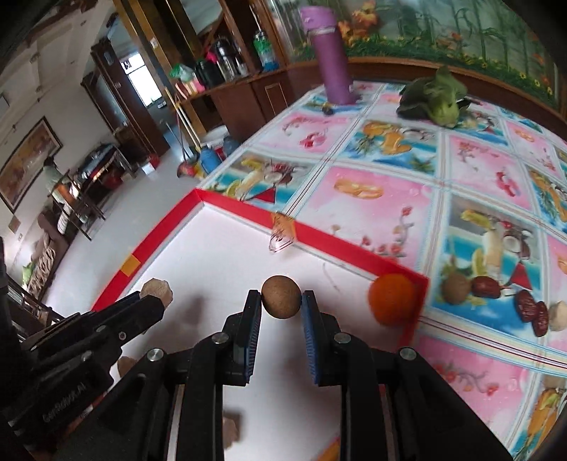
the surface at (122,304) or the surface at (385,72) in front = surface at (122,304)
closer one (the surface at (350,241), the surface at (183,192)) = surface at (350,241)
Euclidean distance the surface at (183,192) to the surface at (122,304) (cm) = 203.8
estimated depth of the surface at (207,419) (cm) = 4.1
